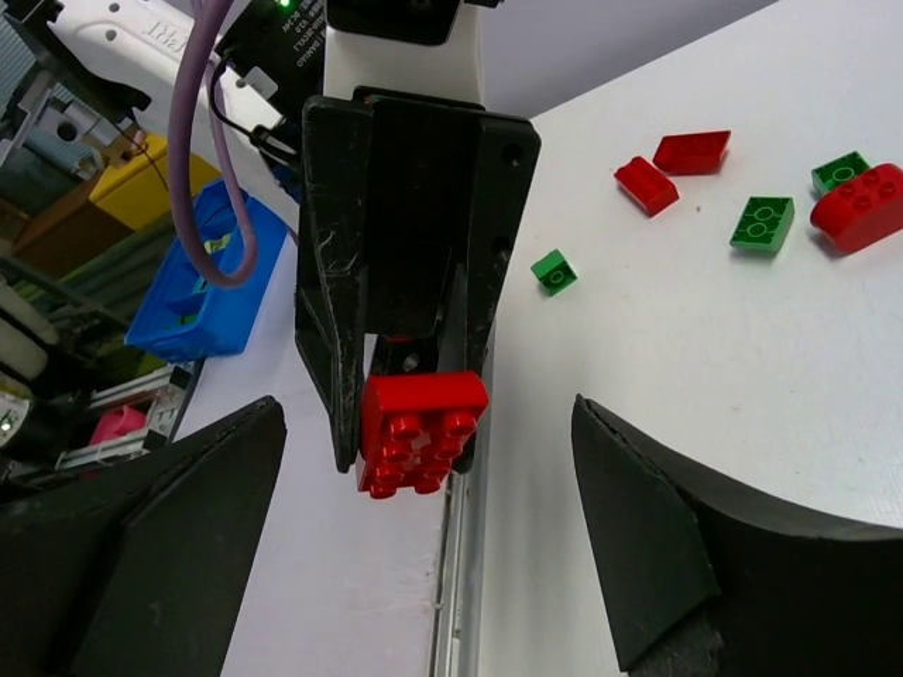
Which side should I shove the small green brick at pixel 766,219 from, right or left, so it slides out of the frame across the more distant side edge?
right
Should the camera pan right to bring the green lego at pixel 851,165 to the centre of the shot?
yes
